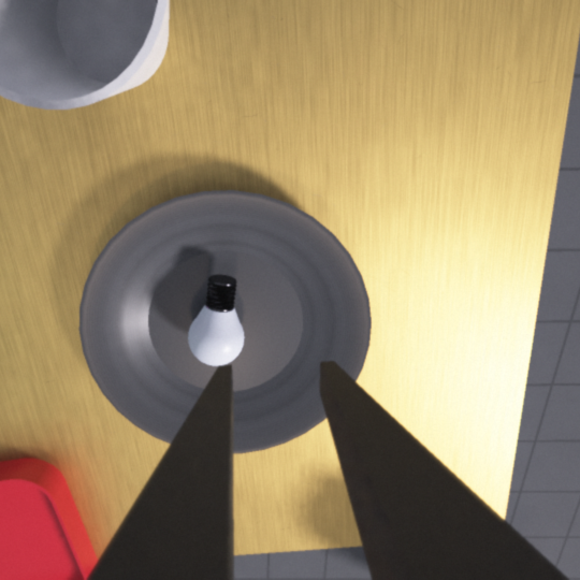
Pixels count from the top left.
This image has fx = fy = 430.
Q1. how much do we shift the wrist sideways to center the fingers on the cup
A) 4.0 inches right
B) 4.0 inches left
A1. B

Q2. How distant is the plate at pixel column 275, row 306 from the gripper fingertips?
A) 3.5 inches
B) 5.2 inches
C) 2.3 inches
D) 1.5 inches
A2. B

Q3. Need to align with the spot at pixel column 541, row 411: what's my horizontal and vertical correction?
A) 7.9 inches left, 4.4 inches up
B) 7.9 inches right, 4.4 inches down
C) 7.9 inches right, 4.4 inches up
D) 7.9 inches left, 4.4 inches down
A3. B

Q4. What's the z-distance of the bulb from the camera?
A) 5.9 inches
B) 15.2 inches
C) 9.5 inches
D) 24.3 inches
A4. C

